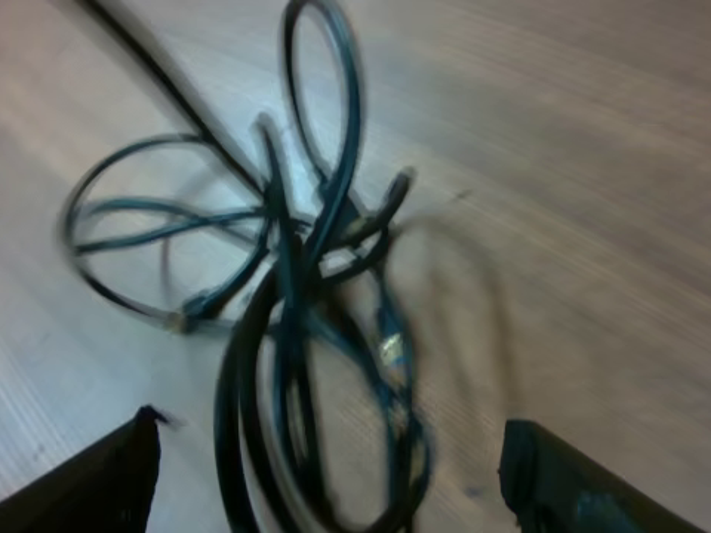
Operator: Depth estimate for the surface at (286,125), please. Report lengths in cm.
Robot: Approximately 31.9 cm
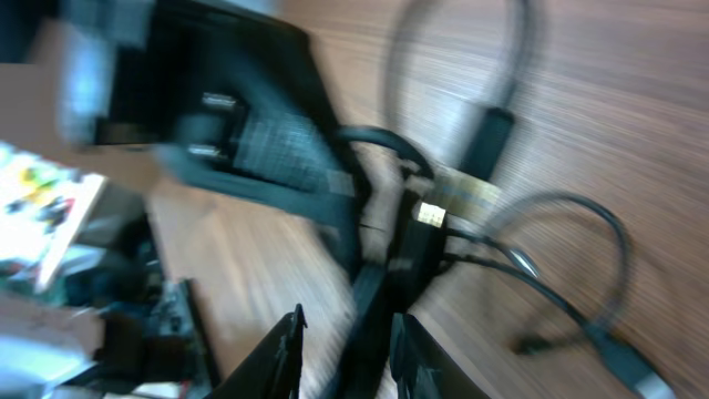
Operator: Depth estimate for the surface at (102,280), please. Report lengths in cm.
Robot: Approximately 198.9 cm
